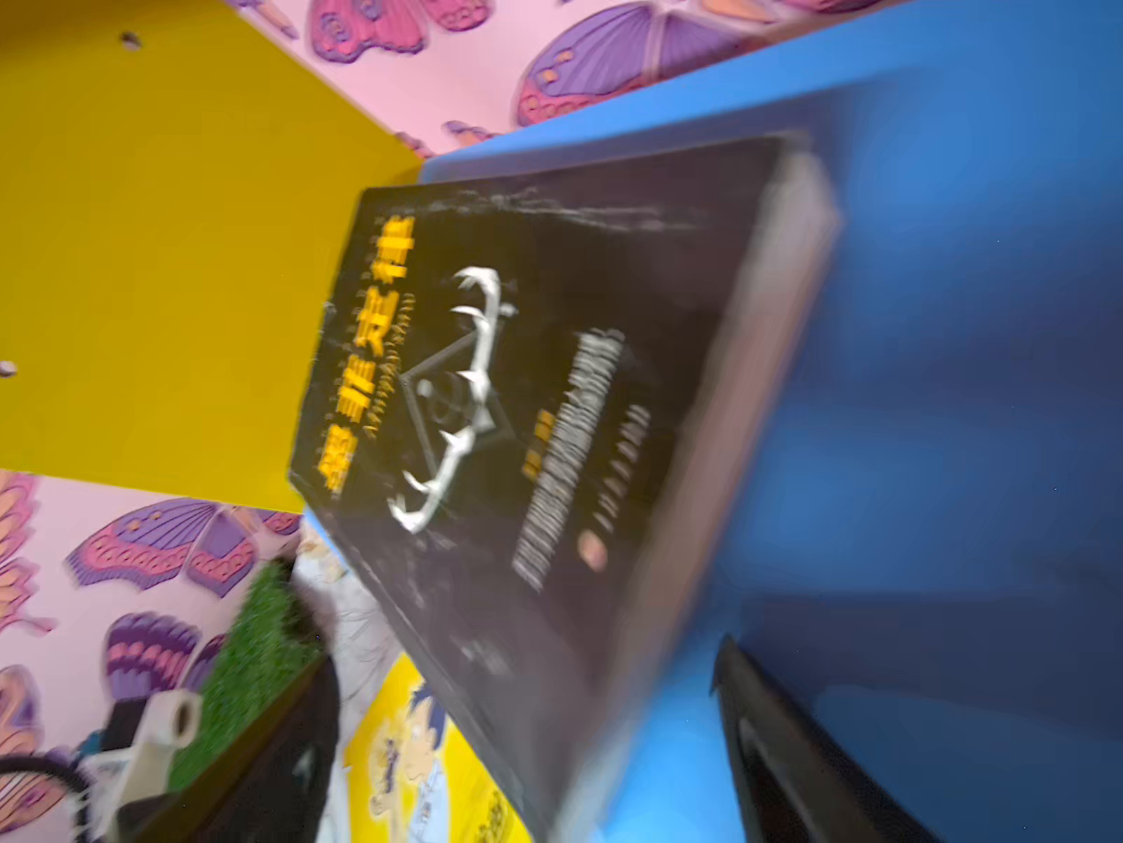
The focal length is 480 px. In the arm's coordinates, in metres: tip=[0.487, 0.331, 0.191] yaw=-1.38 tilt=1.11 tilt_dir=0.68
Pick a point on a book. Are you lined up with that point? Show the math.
Book: at (564, 320)
Where the gripper would land, going straight down: (574, 678)
Gap right in the image ≈ 0.008 m (measured in the arm's xy plane; from this camera angle, the point appears left of the landing spot)
Gap up in the image ≈ 0.081 m
Image right, in the arm's axes = (cos(yaw), sin(yaw)) = (cos(-1.38), sin(-1.38)) = (0.190, -0.982)
Image up, in the arm's axes = (-sin(yaw), cos(yaw)) = (0.982, 0.190)
Move = gap right * image right + gap up * image up = 0.008 * (0.190, -0.982) + 0.081 * (0.982, 0.190) = (0.081, 0.008) m
Goal = tip + move = (0.487, 0.331) + (0.081, 0.008) = (0.568, 0.339) m
Distance to move = sqrt(0.081^2 + 0.008^2) = 0.081 m
Lined up (within 0.02 m)? 0.081 >= 0.02, so no
